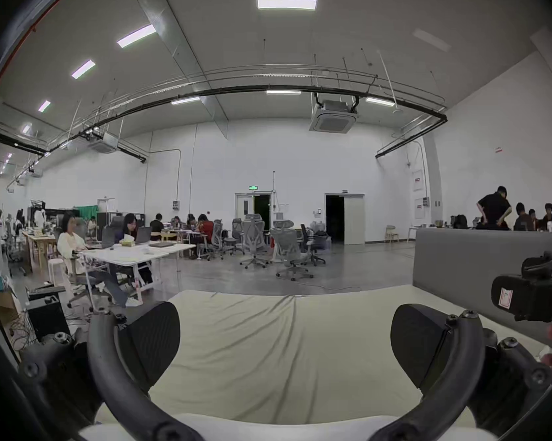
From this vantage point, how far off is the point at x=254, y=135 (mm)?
6626 mm
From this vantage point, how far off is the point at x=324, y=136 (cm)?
659.5 cm
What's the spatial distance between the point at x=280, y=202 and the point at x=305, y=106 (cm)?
354.0 cm
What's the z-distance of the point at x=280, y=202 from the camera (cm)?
670.5 cm
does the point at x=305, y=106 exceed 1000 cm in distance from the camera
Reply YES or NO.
NO
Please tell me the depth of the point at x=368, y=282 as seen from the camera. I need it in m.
2.812 m
